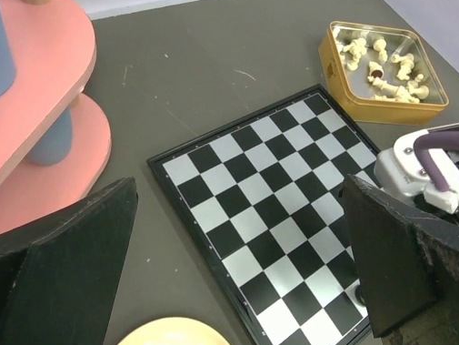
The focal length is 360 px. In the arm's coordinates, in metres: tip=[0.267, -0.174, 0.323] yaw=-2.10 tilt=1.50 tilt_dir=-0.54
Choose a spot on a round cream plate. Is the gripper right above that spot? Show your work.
Round cream plate: pixel (174, 337)
Going straight down, the gripper lands at: (188, 315)
Offset right in the image ≈ -0.013 m
Offset up in the image ≈ -0.024 m
Image right, in the arm's axes = (cos(yaw), sin(yaw)) = (cos(-2.10), sin(-2.10)) = (-0.505, -0.863)
Image up, in the arm's axes = (-sin(yaw), cos(yaw)) = (0.863, -0.505)
Move = offset right * image right + offset up * image up = -0.013 * (-0.505, -0.863) + (-0.024) * (0.863, -0.505) = (-0.014, 0.023) m
Goal = tip + move = (0.267, -0.174) + (-0.014, 0.023) = (0.253, -0.151) m
Distance to move = sqrt((-0.014)^2 + 0.023^2) = 0.027 m
Lined up (within 0.02 m)? 0.027 >= 0.02, so no
